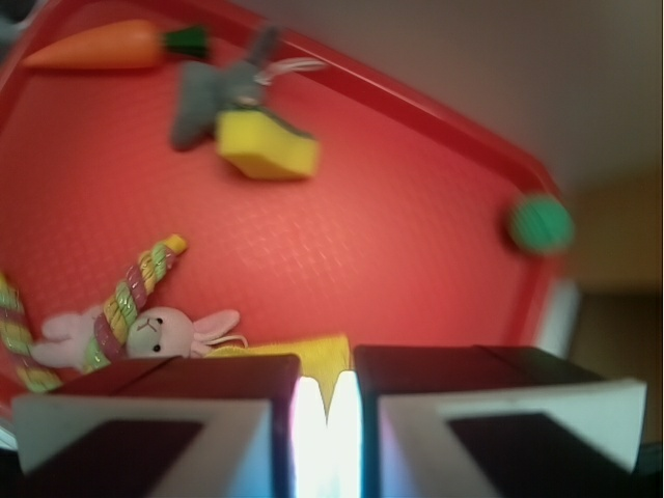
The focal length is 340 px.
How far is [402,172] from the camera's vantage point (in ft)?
0.793

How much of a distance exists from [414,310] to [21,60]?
314 millimetres

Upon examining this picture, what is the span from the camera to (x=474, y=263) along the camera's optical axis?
0.806 ft

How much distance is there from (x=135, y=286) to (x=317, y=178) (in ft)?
0.425

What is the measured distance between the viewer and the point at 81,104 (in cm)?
21.0

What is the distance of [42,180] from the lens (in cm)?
20.3

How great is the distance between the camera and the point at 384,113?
242mm

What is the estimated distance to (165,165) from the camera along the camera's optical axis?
0.709ft

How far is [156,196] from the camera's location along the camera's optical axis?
0.701 ft

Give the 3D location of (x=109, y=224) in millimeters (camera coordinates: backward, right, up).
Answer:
(-208, -128, 18)

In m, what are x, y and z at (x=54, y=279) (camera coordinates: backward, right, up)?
(-0.200, -0.160, -0.016)

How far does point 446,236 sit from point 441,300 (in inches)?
1.81

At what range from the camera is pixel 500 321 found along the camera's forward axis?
24.5 cm

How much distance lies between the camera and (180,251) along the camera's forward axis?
0.206 metres

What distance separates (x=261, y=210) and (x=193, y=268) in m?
0.057

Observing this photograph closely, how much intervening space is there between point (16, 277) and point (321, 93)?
0.755ft

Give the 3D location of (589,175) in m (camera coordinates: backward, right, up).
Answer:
(-0.244, 0.208, 0.059)

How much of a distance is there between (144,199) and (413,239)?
0.590 ft
